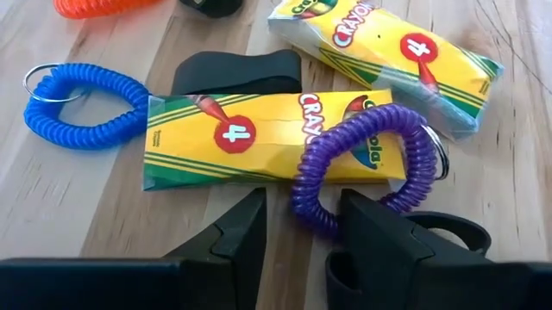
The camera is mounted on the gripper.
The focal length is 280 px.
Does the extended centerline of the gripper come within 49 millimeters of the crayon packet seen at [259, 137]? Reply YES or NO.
YES

